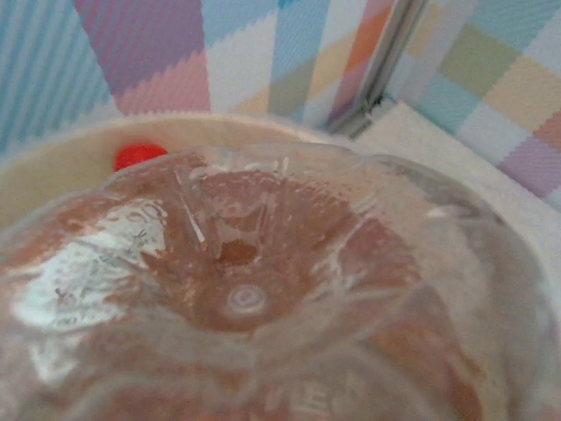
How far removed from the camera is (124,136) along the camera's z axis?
18.3cm

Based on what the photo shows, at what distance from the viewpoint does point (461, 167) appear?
1.883ft

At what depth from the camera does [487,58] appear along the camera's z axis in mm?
496

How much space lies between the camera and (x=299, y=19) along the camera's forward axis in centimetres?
35.3

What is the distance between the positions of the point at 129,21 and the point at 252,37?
129 mm

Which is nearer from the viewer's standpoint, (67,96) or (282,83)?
(67,96)

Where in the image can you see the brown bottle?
(263, 298)

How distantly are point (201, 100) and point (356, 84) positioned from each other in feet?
1.25

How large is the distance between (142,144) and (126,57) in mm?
87

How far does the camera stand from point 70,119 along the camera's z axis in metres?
0.23

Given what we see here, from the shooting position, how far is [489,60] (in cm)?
49.6

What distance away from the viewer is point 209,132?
19.3 centimetres

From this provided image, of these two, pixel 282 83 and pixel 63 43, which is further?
pixel 282 83

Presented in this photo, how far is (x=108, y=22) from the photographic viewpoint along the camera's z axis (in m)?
0.21

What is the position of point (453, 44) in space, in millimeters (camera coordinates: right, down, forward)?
(270, -254, 517)

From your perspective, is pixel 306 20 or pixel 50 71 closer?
pixel 50 71

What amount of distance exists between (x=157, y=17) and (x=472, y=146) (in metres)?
0.56

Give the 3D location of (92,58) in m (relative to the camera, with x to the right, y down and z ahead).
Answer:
(-0.116, -0.097, 0.216)
